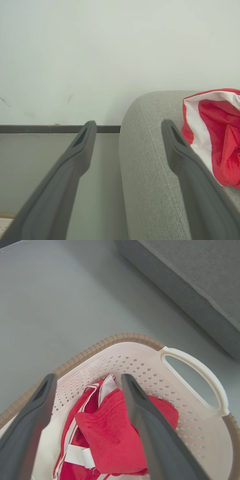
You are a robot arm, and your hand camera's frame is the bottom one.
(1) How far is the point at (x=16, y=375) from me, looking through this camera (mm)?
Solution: 339
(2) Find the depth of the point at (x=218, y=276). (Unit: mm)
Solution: 338
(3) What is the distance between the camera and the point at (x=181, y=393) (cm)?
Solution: 27.1
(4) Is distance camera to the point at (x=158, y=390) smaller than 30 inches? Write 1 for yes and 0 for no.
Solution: 1
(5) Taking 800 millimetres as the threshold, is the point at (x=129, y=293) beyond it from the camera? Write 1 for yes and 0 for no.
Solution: 0
